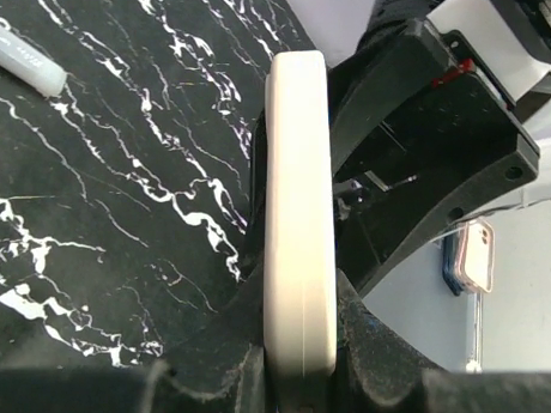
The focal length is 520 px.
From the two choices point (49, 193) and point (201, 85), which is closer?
point (49, 193)

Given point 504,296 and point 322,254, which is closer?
point 322,254

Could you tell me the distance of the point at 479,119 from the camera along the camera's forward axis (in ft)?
0.732

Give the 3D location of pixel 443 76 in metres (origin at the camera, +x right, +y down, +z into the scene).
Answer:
(0.071, -0.055, 0.213)

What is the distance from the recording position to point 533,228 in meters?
2.869

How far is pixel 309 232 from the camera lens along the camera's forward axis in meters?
0.088

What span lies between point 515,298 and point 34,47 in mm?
2731

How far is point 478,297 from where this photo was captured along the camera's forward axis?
1046 millimetres

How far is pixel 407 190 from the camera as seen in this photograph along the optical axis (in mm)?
249

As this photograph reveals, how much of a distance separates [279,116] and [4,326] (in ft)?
0.900

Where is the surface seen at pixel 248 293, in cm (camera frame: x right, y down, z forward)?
(-0.6, 1.9, 11.1)

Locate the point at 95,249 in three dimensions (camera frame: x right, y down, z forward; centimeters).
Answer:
(-12.5, 3.0, 37.0)

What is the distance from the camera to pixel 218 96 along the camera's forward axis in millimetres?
524

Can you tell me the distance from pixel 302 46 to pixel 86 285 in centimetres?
46.4

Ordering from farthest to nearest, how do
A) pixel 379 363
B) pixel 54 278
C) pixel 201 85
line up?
pixel 201 85
pixel 54 278
pixel 379 363

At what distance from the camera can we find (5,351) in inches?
12.02

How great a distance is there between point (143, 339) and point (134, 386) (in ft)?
1.206

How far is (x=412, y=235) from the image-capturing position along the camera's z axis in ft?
0.776

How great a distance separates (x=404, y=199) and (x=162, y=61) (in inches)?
11.97

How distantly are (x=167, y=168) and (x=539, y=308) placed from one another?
2.593m

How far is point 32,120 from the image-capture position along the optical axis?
357 mm

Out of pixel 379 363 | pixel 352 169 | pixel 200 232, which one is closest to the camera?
pixel 379 363

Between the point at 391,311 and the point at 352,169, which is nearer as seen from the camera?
the point at 352,169
